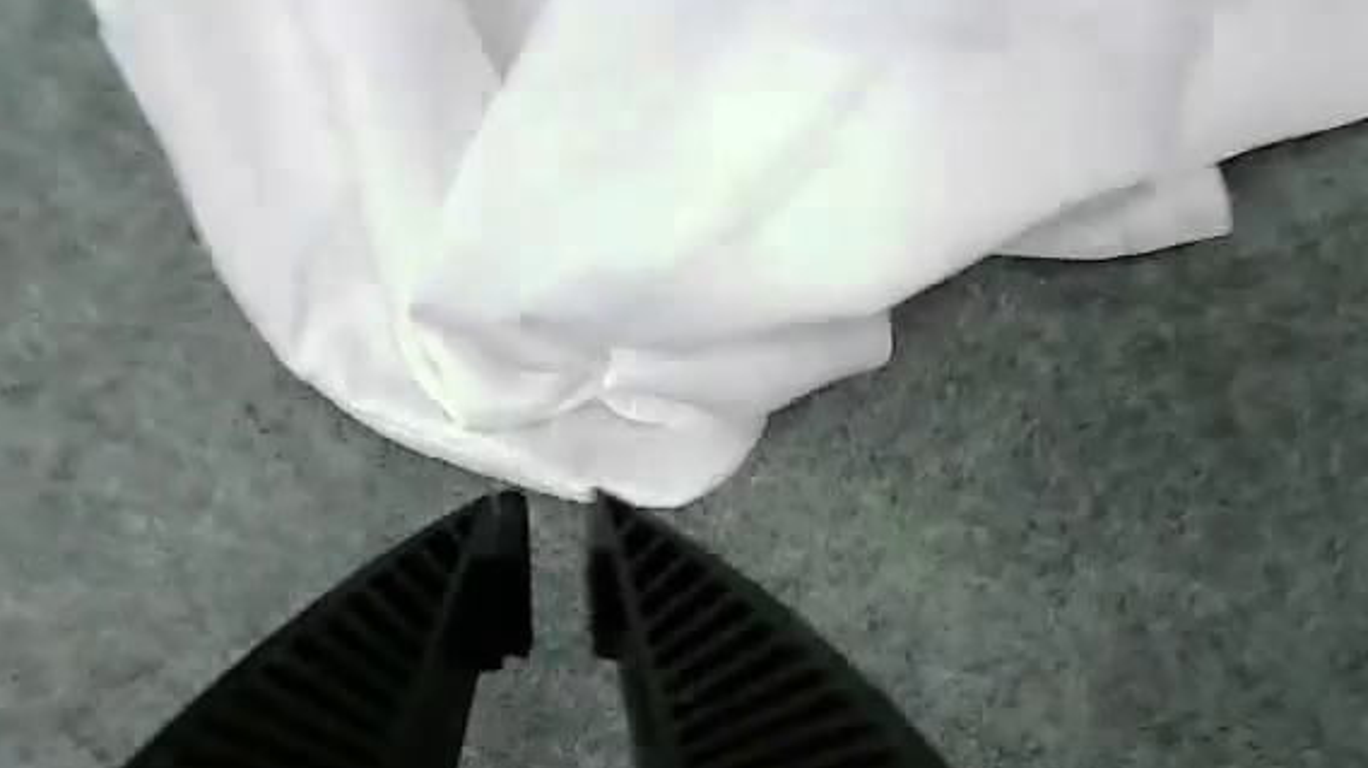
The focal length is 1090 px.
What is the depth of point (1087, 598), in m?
0.230
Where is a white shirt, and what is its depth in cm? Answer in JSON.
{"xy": [743, 97], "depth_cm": 18.1}
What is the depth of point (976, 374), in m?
0.210
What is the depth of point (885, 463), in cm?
21.7
